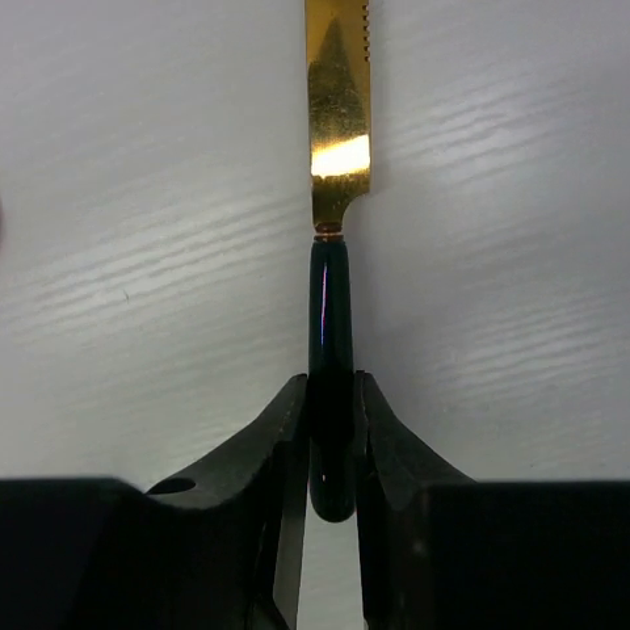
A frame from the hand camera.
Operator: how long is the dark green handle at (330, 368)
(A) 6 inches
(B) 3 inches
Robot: (B) 3 inches
